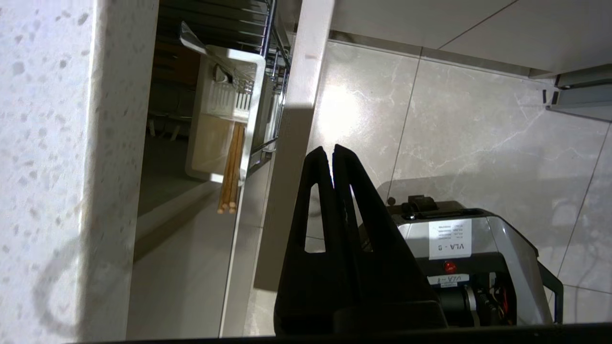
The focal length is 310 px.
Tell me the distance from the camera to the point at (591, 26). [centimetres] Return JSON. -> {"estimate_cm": 53}
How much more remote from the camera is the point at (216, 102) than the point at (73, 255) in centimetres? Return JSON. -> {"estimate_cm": 28}
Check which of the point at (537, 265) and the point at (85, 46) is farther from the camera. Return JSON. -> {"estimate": "point at (537, 265)"}
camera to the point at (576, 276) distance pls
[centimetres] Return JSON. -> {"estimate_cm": 103}
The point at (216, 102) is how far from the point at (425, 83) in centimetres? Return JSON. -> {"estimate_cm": 72}
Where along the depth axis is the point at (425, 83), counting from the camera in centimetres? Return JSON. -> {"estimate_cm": 93}
